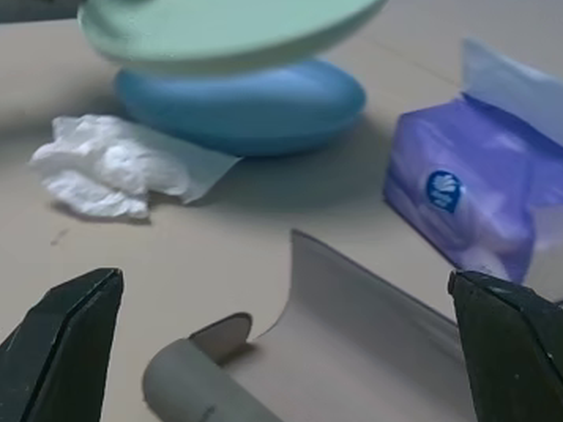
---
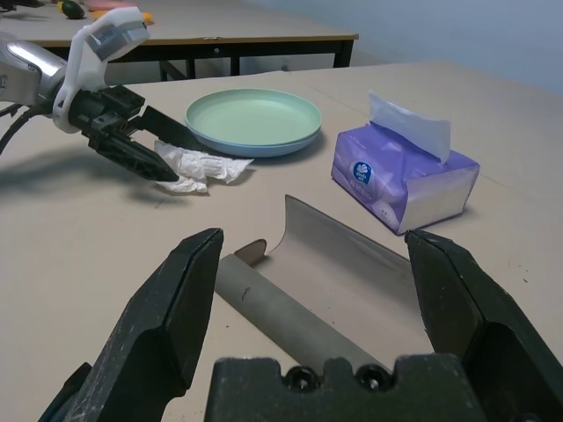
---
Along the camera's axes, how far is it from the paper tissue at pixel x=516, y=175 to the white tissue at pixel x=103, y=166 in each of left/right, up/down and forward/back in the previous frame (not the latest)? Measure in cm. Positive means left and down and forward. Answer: (+21.3, -0.9, +4.2)
